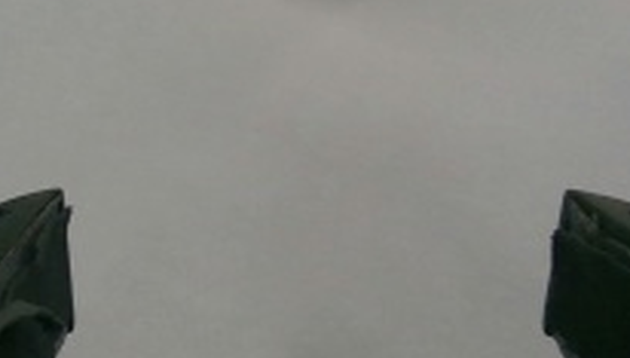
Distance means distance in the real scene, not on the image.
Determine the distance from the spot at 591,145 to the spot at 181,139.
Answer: 11.2 cm
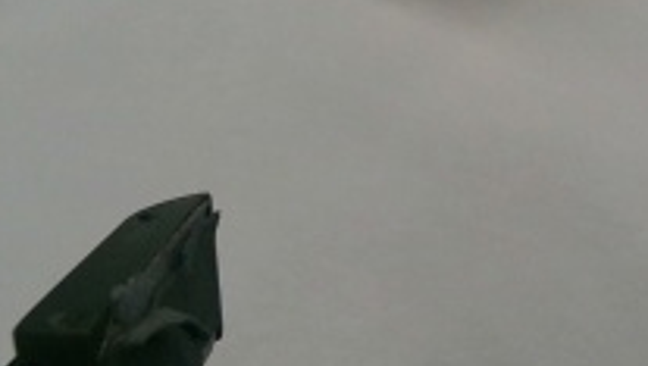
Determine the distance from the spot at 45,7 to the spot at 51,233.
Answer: 9.6 cm
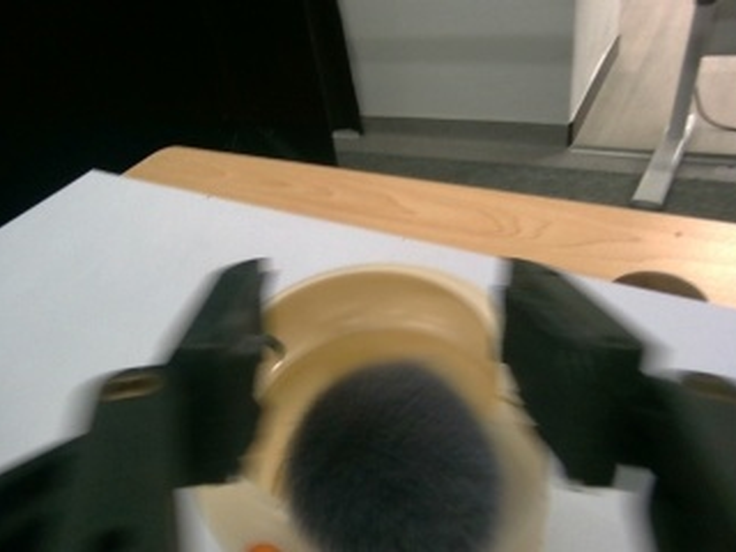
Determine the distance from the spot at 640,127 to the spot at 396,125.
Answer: 79.1 cm
